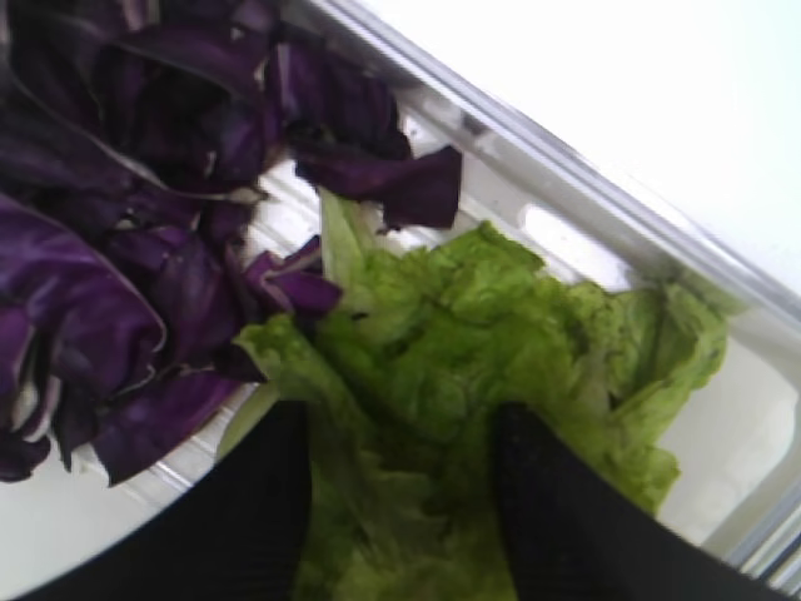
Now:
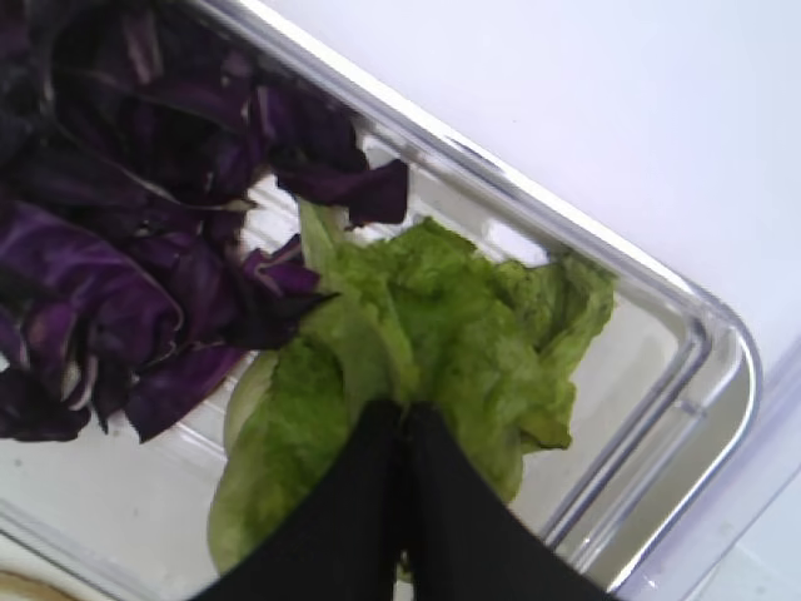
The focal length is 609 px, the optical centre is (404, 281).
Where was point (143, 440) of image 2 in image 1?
[113, 481]
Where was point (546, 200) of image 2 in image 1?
[636, 209]
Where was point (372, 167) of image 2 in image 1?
[416, 154]
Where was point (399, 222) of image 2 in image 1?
[447, 226]
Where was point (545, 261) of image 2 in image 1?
[631, 285]
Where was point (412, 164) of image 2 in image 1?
[467, 153]
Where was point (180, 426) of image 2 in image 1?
[161, 466]
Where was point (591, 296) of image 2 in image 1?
[700, 337]
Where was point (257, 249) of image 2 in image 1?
[265, 252]
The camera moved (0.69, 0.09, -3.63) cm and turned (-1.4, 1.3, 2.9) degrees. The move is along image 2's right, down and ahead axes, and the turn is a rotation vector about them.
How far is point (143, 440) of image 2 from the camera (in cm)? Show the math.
Match in image 1: (113, 481)
Lens distortion: small
Corrected for the turn = (113, 481) rotated by (1.4, -1.3, -2.9) degrees = (108, 482)
Parallax in y = 482 - 440 = 42 px
Pixels from centre = 482 - 281 = 201 px
Depth = (focal length * move down - pixels from centre * move ahead) / parallax = (609 * 0.09 - 201 * (-3.63)) / 42 = (54.81 - (-729.63)) / 42 = 784.44 / 42 = 18.7 cm
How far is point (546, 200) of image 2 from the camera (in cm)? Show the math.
Match in image 1: (636, 209)
Lens distortion: small
Corrected for the turn = (636, 209) rotated by (1.4, -1.3, -2.9) degrees = (617, 183)
Parallax in x = 617 - 546 = 71 px
Pixels from centre = 617 - 404 = 213 px
Depth = (focal length * move right - pixels from centre * move ahead) / parallax = (609 * 0.69 - 213 * (-3.63)) / 71 = (420.21 - (-773.19)) / 71 = 1193.4 / 71 = 16.8 cm
